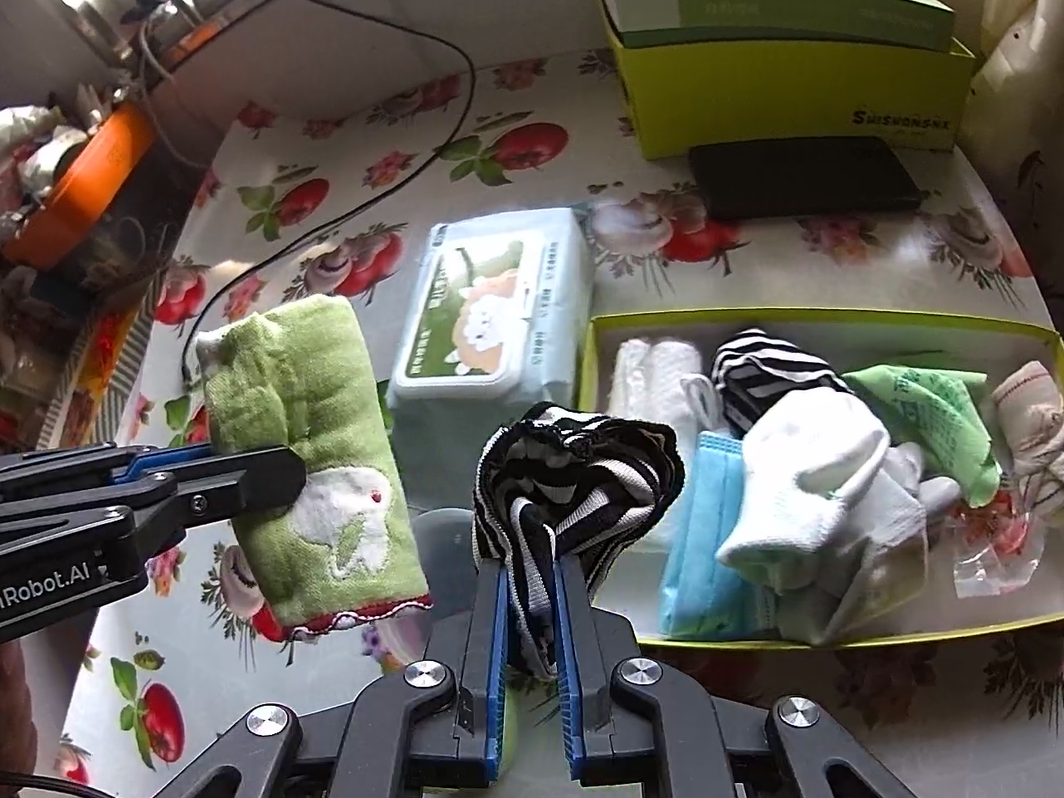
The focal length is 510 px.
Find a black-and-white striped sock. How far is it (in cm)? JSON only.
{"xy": [575, 471], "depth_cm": 12.2}
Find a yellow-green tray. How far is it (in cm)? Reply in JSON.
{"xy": [841, 321], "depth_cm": 21.5}
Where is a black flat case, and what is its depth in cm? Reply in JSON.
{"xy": [807, 176], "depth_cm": 27.3}
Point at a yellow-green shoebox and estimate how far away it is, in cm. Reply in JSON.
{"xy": [791, 76], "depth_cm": 24.1}
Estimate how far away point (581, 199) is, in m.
0.333
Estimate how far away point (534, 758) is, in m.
0.214
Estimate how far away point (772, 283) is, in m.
0.265
